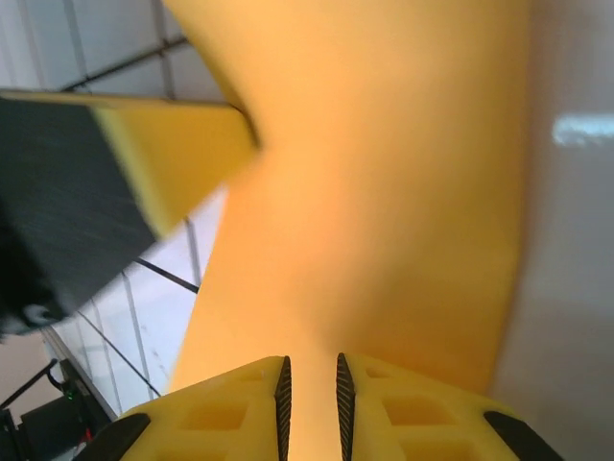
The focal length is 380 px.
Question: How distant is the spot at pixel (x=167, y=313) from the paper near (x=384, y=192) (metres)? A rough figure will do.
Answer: about 0.16 m

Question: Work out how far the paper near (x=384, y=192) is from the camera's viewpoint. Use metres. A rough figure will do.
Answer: about 0.09 m

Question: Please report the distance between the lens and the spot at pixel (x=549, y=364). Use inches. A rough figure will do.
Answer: about 3 in

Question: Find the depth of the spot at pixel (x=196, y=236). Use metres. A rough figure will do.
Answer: about 0.16 m

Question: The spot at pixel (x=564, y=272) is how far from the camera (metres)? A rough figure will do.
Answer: about 0.07 m

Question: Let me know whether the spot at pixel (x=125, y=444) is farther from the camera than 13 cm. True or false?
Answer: false

